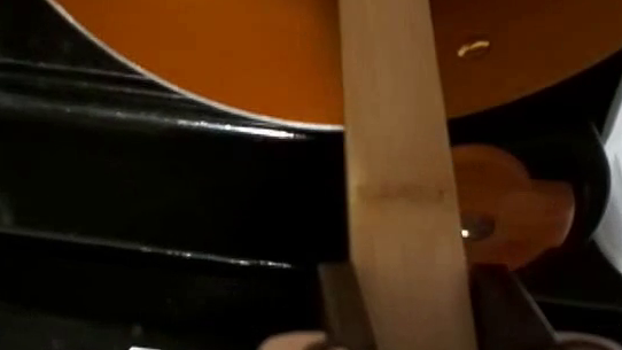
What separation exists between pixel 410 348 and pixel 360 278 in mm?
16

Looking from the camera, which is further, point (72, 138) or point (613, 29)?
point (72, 138)

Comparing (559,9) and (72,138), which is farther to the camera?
(72,138)

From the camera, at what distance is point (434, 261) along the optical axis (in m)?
0.165

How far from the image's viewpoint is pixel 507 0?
0.944 ft

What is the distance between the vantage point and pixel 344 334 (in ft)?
0.444

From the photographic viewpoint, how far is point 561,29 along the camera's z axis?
0.883 feet

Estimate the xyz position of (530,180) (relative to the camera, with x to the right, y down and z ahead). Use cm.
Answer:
(6.8, 0.2, 26.9)

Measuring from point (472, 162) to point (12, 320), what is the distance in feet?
0.650

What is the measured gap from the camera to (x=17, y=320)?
1.109 ft

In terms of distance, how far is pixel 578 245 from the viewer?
0.911 feet

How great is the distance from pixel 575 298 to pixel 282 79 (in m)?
0.183

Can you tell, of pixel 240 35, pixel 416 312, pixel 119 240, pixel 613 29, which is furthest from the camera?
pixel 119 240

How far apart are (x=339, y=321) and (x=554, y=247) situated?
0.503 ft

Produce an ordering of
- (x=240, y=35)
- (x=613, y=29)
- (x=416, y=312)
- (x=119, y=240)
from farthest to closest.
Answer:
(x=119, y=240), (x=240, y=35), (x=613, y=29), (x=416, y=312)

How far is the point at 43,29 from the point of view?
0.428m

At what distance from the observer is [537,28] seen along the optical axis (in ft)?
0.901

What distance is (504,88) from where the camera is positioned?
26.8cm

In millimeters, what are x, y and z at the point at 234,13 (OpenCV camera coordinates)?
(-27, -56, 295)

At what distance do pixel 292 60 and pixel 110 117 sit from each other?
18.7 centimetres

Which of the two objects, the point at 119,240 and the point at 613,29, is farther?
the point at 119,240

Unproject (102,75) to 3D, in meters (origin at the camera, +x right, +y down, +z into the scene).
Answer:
(-0.111, -0.053, 0.446)

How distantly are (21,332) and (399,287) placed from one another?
0.737ft
